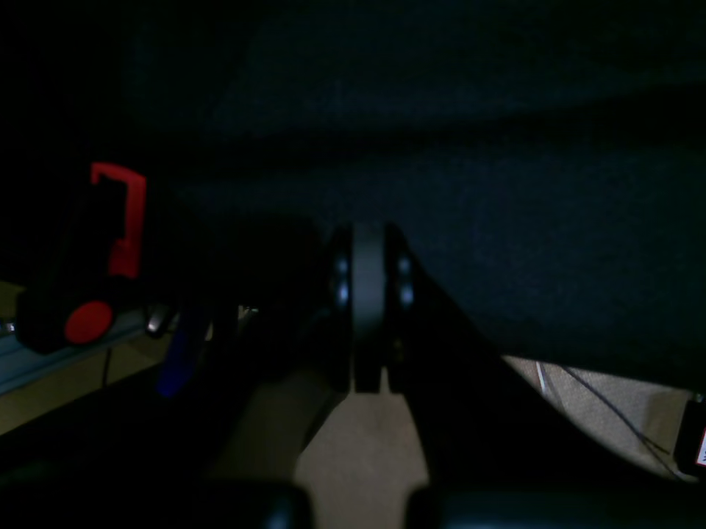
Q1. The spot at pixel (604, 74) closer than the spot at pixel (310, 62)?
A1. yes

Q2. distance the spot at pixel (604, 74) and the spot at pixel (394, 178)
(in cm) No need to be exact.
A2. 7 centimetres

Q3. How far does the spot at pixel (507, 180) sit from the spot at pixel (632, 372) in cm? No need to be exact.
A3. 7 centimetres

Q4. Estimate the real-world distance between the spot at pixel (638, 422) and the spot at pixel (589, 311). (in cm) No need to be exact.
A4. 88 centimetres

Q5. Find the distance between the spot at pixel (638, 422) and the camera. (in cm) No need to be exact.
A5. 77 centimetres

